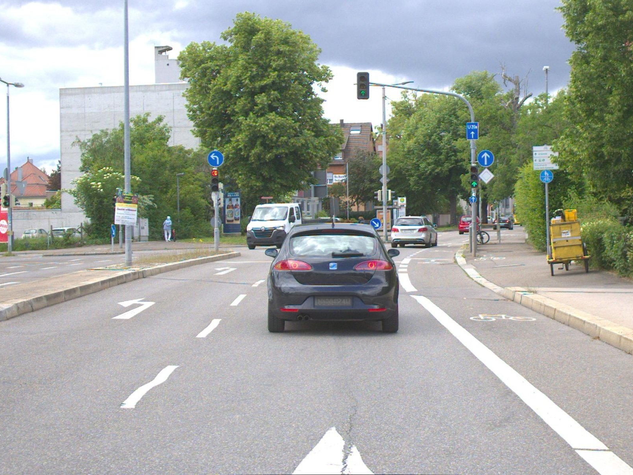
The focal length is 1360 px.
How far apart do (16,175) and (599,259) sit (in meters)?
40.1

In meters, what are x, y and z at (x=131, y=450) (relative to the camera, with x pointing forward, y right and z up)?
(9.01, -1.23, -1.40)

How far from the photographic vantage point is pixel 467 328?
19.0m

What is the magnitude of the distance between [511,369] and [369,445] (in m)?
4.77

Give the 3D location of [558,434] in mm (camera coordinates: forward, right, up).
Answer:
(9846, 1763, -1426)

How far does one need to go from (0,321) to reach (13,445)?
411 inches

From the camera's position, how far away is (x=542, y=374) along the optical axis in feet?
44.8

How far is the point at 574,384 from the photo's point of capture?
42.0 feet

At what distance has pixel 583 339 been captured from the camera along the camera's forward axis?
17475 millimetres

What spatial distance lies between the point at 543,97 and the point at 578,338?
47143mm

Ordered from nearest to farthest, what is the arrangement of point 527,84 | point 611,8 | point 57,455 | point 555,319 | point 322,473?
point 322,473, point 57,455, point 555,319, point 611,8, point 527,84

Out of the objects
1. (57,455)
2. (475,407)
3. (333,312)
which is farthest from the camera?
(333,312)

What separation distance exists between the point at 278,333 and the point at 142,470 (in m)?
9.40

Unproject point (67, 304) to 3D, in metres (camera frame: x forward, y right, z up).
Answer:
(22.99, -4.21, -1.13)

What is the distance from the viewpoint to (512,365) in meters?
14.4

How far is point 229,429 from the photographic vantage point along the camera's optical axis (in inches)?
397

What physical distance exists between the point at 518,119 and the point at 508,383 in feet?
167

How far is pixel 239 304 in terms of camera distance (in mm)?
24240

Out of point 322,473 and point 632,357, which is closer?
point 322,473

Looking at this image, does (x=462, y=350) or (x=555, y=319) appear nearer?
(x=462, y=350)

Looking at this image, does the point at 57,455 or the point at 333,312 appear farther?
the point at 333,312

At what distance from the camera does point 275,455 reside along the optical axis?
890cm

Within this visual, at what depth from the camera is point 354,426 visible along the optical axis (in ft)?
33.4
